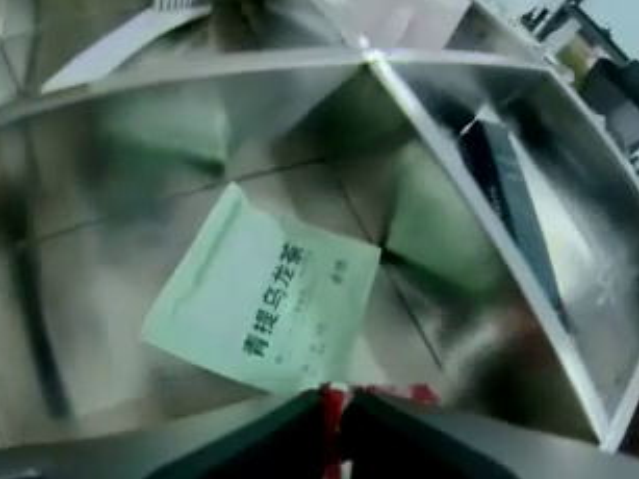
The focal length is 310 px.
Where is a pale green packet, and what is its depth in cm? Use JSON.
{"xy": [263, 290], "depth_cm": 14.0}
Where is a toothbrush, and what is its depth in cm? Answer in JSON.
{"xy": [121, 42], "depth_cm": 16.7}
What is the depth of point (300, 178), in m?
0.175
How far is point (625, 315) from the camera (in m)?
0.216
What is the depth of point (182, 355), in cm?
11.9
